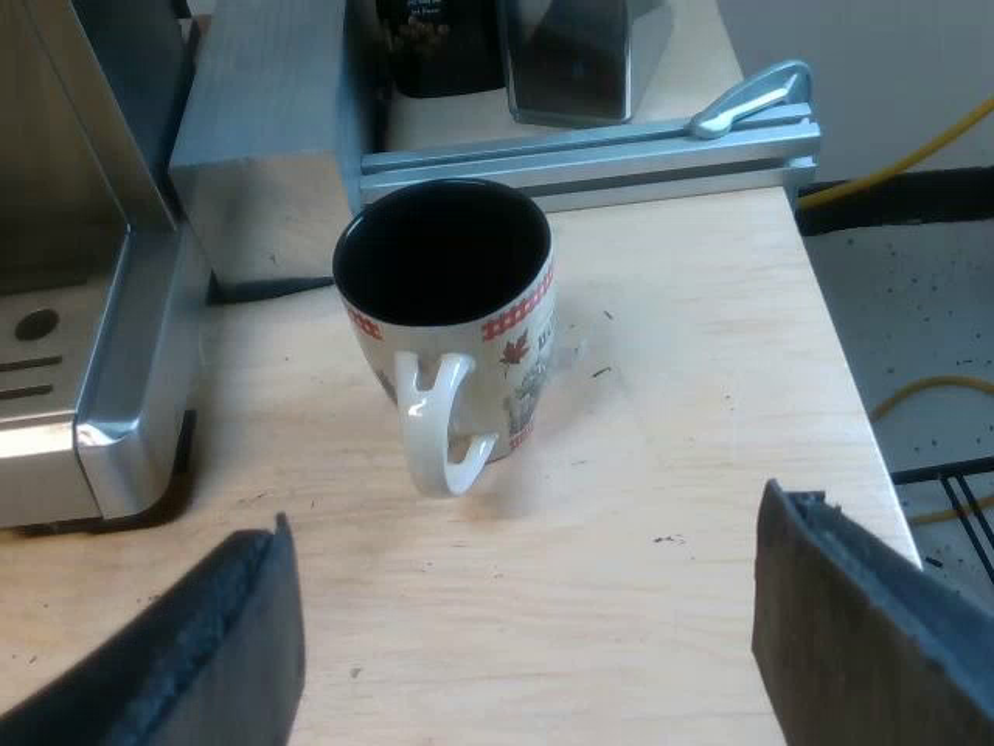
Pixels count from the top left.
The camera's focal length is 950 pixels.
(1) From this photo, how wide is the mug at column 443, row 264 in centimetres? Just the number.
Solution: 7.6
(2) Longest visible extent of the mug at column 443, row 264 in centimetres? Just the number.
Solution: 12.2
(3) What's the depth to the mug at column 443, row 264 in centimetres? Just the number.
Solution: 41.7
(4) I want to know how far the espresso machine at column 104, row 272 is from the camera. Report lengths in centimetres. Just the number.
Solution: 45.1
